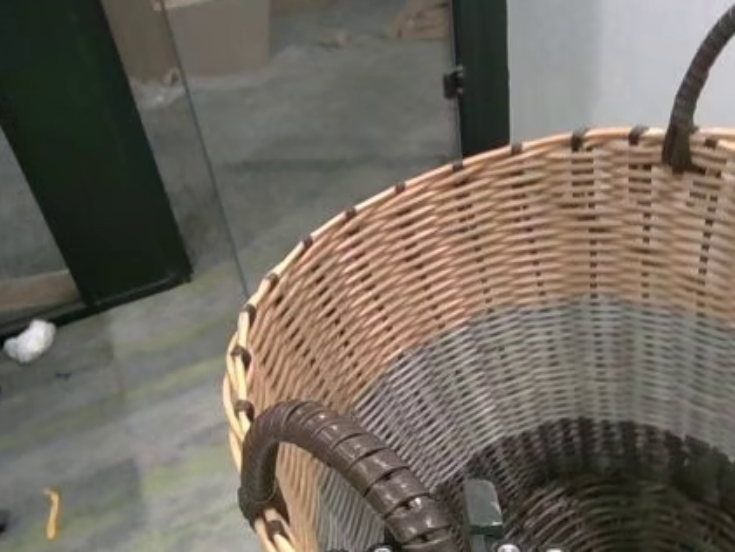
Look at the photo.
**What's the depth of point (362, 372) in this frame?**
0.44 meters.

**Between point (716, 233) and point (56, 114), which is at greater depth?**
Point (56, 114).

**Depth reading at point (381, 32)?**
1.64 meters.

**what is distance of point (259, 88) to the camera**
1.47 meters.

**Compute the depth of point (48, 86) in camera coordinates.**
1.56 meters.

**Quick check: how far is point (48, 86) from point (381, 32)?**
0.76 meters.

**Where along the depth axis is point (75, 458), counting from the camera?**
1.43 meters.

